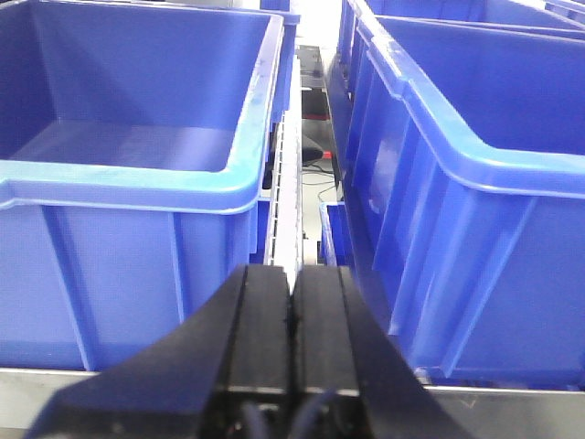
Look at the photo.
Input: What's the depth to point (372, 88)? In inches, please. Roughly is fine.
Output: 18 inches
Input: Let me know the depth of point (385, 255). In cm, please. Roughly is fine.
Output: 38 centimetres
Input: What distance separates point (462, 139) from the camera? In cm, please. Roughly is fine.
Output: 23 centimetres
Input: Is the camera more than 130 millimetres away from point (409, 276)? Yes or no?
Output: yes
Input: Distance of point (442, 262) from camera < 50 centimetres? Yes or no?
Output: yes
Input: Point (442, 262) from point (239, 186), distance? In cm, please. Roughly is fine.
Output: 13 centimetres
